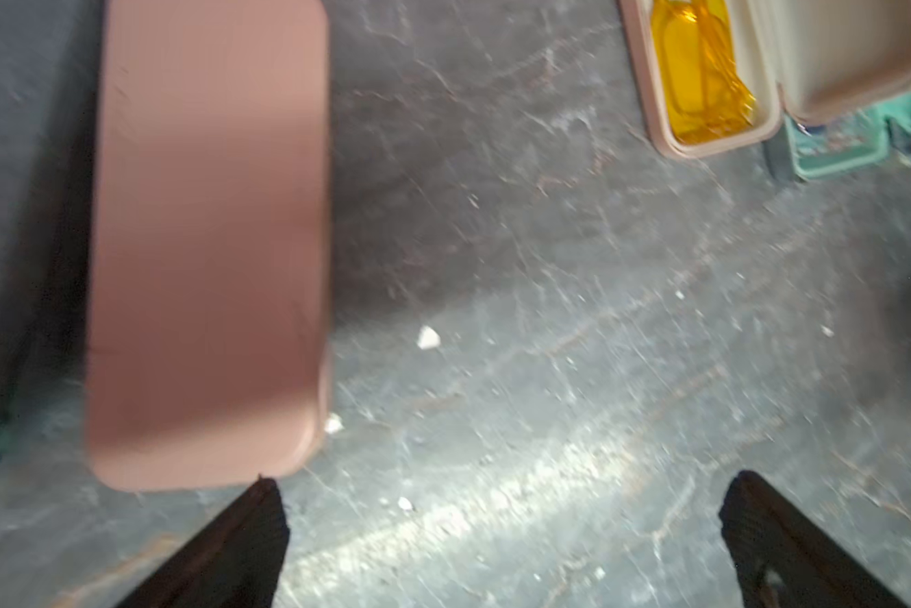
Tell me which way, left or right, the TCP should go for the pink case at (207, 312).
My answer: left.
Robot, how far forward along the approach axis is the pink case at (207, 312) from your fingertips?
61 millimeters along the approach axis.
